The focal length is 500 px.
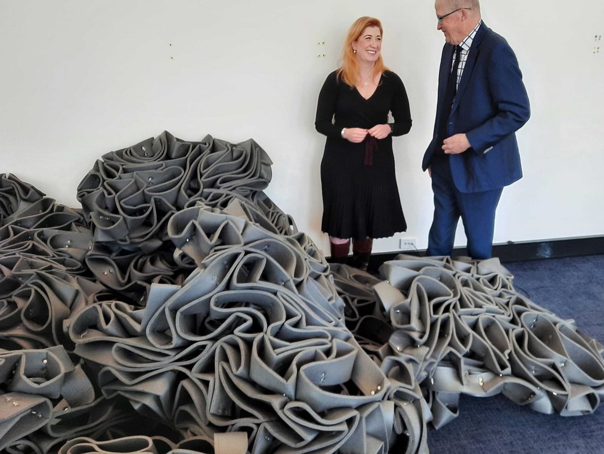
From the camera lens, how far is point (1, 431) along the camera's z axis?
1.28 m

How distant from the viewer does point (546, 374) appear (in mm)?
2092

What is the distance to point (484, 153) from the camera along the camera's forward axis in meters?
2.45

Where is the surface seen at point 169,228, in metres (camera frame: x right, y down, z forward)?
(-0.50, 0.01, 1.86)

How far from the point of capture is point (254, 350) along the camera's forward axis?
1524 mm

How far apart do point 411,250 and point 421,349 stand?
1.58 meters

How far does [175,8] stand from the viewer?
2.79 m

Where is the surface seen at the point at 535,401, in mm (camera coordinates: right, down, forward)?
(974, 728, 2070)

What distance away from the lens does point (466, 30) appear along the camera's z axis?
237cm

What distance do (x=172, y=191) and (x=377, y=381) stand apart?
4.67ft

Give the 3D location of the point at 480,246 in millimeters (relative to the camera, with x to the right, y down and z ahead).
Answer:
(981, 105, 2721)

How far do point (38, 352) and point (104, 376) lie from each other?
0.75 feet

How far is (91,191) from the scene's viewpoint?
2.57 metres

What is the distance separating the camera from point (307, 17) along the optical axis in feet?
9.52

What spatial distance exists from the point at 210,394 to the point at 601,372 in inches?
66.8

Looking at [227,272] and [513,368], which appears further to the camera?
[513,368]

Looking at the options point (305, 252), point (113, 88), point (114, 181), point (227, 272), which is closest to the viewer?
point (227, 272)

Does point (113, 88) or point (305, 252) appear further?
point (113, 88)

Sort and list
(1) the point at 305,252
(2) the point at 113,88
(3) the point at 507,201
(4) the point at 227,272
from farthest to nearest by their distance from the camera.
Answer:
1. (3) the point at 507,201
2. (2) the point at 113,88
3. (1) the point at 305,252
4. (4) the point at 227,272

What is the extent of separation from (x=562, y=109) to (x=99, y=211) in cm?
298

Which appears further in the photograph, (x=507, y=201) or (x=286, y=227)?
(x=507, y=201)

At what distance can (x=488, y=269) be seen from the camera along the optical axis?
101 inches

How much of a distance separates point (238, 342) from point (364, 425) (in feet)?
1.54
